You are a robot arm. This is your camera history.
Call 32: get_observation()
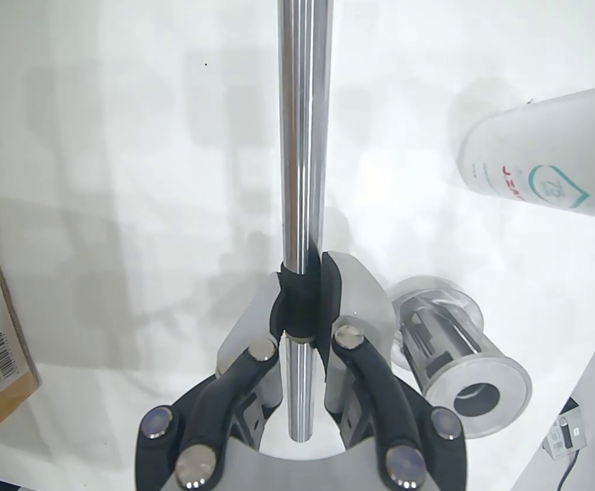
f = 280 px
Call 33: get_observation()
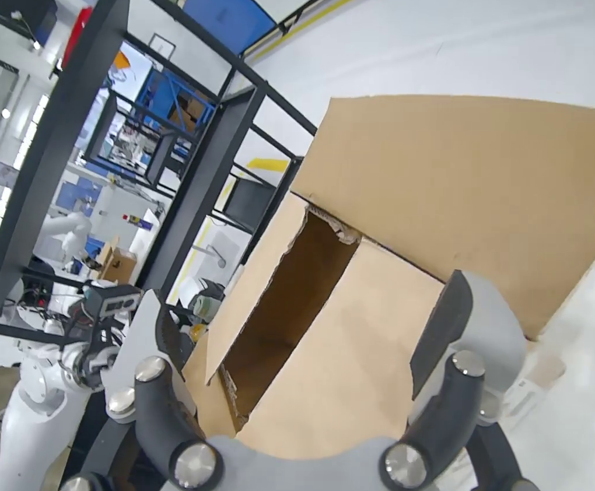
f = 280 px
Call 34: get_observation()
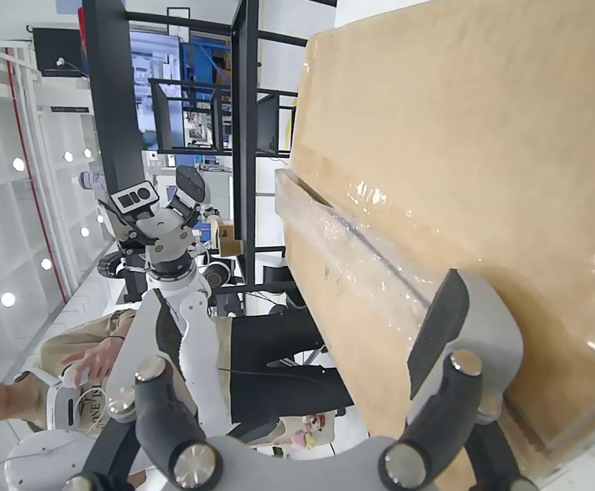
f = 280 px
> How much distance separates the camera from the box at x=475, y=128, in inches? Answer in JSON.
{"estimate_in": 3.7}
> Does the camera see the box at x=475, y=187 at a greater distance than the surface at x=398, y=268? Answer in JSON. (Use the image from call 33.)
{"estimate": false}
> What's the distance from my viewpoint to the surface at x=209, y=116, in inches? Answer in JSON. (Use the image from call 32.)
{"estimate_in": 5.8}
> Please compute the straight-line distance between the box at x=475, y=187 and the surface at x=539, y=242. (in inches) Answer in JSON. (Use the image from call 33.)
{"estimate_in": 2.0}
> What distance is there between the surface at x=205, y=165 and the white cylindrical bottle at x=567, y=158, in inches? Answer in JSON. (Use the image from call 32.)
{"estimate_in": 6.1}
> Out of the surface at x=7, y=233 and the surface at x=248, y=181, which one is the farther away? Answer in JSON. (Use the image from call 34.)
{"estimate": "surface at x=7, y=233"}
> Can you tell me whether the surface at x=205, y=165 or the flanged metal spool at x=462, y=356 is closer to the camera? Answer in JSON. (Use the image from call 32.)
{"estimate": "flanged metal spool at x=462, y=356"}
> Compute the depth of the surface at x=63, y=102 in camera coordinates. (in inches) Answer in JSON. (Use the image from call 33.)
{"estimate_in": 20.9}
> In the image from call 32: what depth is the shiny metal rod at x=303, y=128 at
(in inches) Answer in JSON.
{"estimate_in": 3.6}
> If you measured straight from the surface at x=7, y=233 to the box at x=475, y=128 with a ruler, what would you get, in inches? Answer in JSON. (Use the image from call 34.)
{"estimate_in": 238.0}
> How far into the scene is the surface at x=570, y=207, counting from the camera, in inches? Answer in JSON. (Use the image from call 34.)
{"estimate_in": 2.6}
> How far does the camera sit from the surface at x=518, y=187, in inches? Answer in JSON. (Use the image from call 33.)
{"estimate_in": 5.9}
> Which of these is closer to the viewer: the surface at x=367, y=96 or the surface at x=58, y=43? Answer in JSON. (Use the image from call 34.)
{"estimate": "surface at x=367, y=96"}
